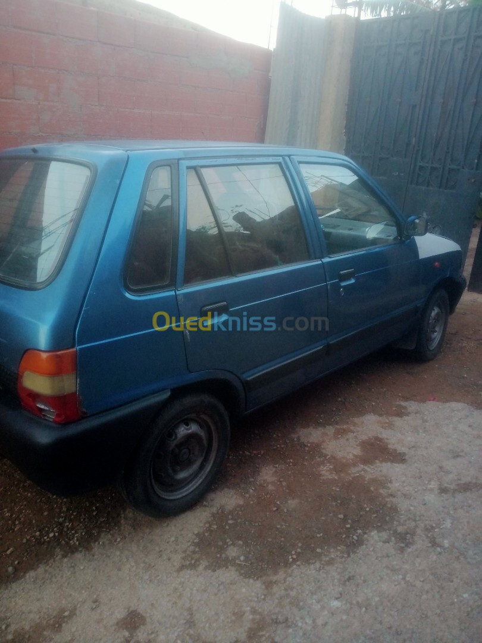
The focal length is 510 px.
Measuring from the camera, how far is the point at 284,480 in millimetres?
2857

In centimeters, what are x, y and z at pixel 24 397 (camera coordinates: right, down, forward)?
(-83, 29, 198)

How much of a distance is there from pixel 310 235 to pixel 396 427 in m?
1.43

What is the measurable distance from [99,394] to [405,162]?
18.8 ft

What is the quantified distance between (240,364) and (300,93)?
4.68 meters

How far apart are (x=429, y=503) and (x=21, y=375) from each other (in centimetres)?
209

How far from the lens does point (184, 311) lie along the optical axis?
2270mm

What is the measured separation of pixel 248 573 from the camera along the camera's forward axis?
87.9 inches

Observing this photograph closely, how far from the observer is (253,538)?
2430 millimetres

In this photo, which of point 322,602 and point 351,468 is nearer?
point 322,602

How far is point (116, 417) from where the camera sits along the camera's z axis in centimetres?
206

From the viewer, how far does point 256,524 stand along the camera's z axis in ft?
8.26

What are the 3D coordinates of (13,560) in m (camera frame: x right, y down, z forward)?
(-1.01, 1.06, 2.27)

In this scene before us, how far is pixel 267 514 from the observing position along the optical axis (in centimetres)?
259

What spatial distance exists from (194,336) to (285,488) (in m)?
1.06

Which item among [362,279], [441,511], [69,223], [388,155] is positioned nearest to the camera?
[69,223]

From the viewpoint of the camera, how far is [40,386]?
190 centimetres

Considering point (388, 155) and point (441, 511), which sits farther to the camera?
point (388, 155)

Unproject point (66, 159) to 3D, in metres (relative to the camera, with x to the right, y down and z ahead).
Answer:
(-0.76, -0.71, 2.23)

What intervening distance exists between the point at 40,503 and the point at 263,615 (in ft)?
4.17

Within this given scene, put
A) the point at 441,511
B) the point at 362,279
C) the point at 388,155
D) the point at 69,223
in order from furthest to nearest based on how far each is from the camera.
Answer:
the point at 388,155 > the point at 362,279 > the point at 441,511 > the point at 69,223

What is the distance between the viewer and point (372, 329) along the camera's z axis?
357cm

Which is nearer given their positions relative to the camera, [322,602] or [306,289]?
[322,602]
